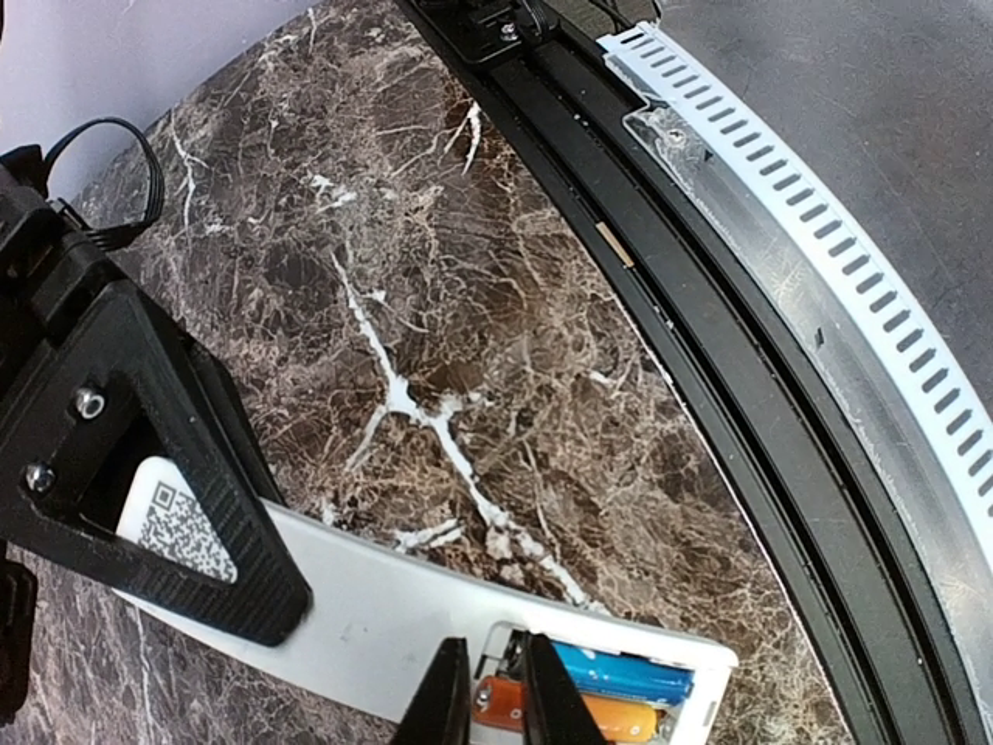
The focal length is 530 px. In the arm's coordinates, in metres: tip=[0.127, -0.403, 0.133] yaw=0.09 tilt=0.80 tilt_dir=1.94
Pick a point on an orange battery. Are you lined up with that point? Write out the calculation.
Orange battery: pixel (498, 706)
Where the gripper would land, going straight down: (506, 650)
Offset right in the image: about -0.002 m
Offset up in the image: about -0.013 m
Image right, in the arm's axes = (cos(yaw), sin(yaw)) = (cos(0.09), sin(0.09)) = (0.996, 0.090)
Image up, in the arm's axes = (-sin(yaw), cos(yaw)) = (-0.090, 0.996)
Move = offset right * image right + offset up * image up = -0.002 * (0.996, 0.090) + (-0.013) * (-0.090, 0.996) = (-0.001, -0.013) m
New position = tip + move = (0.127, -0.403) + (-0.001, -0.013) = (0.126, -0.416) m
Length of the move = sqrt((-0.001)^2 + (-0.013)^2) = 0.013 m
Lined up (within 0.02 m)? 0.013 < 0.02, so yes
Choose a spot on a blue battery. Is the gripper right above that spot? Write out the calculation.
Blue battery: pixel (601, 674)
Where the gripper would land, going straight down: (506, 650)
Offset right in the image: about 0.018 m
Offset up in the image: about -0.008 m
Image right, in the arm's axes = (cos(yaw), sin(yaw)) = (cos(0.09), sin(0.09)) = (0.996, 0.090)
Image up, in the arm's axes = (-sin(yaw), cos(yaw)) = (-0.090, 0.996)
Move = offset right * image right + offset up * image up = 0.018 * (0.996, 0.090) + (-0.008) * (-0.090, 0.996) = (0.019, -0.006) m
New position = tip + move = (0.127, -0.403) + (0.019, -0.006) = (0.146, -0.409) m
Length of the move = sqrt(0.019^2 + (-0.006)^2) = 0.01992 m
Lined up (within 0.02 m)? 0.01992 < 0.02, so yes
